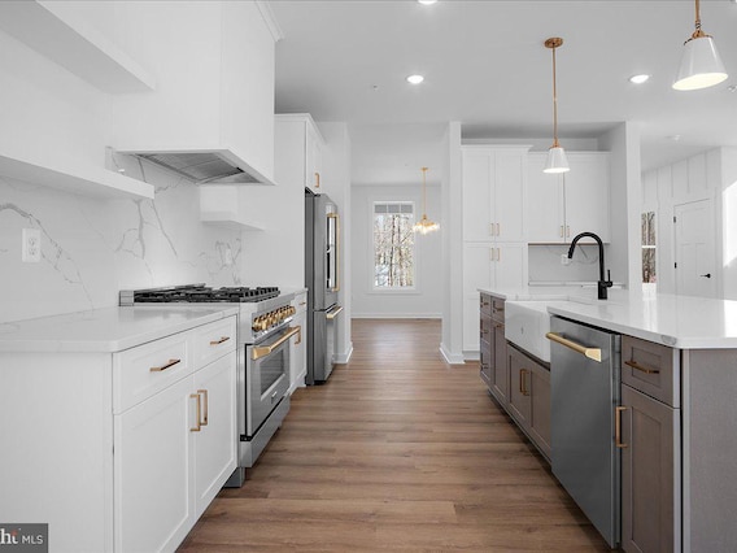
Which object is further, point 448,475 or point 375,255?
point 375,255

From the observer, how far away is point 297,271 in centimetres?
405

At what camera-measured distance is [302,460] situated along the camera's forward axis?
8.20 ft

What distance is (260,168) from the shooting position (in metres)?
2.72

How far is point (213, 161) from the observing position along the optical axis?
8.22 feet

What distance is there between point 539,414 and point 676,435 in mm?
1240

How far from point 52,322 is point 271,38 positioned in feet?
7.94

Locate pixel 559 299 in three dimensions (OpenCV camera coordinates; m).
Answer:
(1.30, 0.15, 3.04)

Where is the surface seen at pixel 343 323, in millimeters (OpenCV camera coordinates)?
(-289, 542, 5168)

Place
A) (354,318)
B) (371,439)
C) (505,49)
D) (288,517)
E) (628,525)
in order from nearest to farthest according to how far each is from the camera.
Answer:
1. (628,525)
2. (288,517)
3. (371,439)
4. (505,49)
5. (354,318)

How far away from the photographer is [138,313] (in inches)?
74.1

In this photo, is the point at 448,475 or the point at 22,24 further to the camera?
the point at 448,475

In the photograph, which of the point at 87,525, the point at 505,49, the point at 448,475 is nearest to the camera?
the point at 87,525

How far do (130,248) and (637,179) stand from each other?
532cm

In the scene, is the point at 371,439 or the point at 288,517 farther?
the point at 371,439

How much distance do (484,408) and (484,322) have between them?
28.0 inches

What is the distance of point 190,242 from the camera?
2994mm

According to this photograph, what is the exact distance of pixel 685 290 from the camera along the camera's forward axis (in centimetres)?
743

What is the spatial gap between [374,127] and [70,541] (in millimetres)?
5159

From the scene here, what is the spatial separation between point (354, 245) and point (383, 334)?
2.80 metres

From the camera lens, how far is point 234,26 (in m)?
2.34

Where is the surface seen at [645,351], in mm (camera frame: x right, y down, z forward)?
(832, 224, 1345)

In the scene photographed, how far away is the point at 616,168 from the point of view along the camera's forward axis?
540 centimetres
